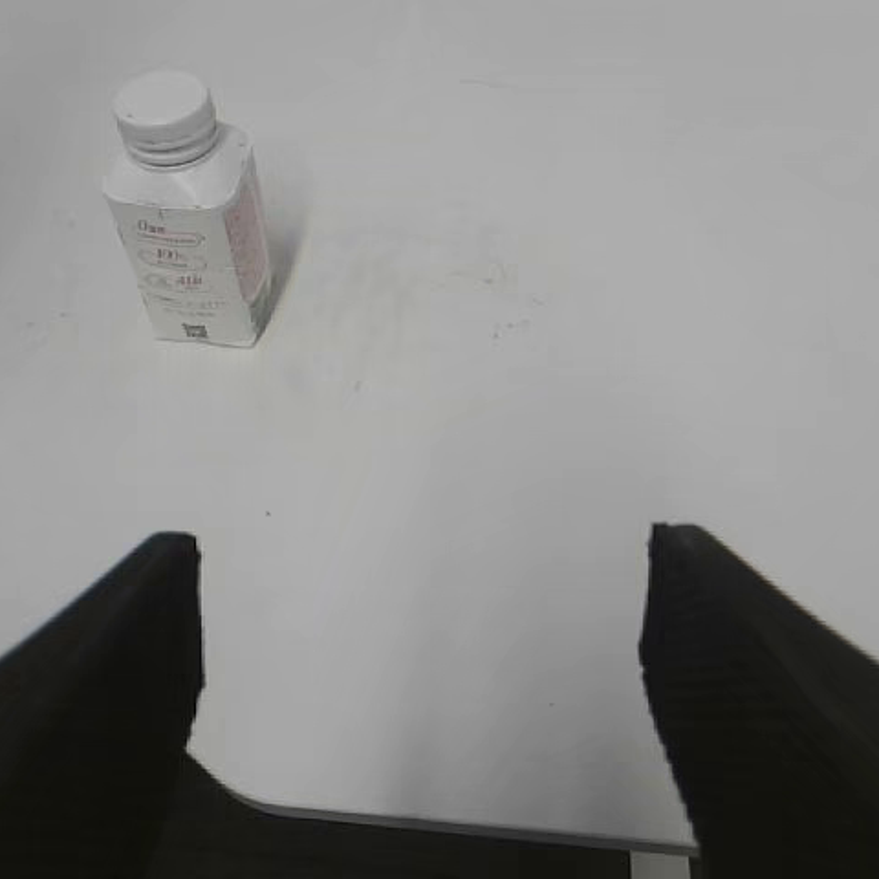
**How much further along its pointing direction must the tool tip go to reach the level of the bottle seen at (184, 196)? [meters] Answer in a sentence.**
Measured along the approach axis, the fingertips are short of the bottle seen at (184, 196) by 0.278 m.

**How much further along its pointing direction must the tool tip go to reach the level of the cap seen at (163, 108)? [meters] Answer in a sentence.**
Measured along the approach axis, the fingertips are short of the cap seen at (163, 108) by 0.278 m.

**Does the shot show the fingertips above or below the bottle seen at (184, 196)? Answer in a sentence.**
In the shot, the fingertips are below the bottle seen at (184, 196).

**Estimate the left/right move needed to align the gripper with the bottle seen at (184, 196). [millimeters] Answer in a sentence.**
The left/right displacement of the bottle seen at (184, 196) relative to the tool tip is 95 mm left.

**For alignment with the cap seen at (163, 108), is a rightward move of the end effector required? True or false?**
false

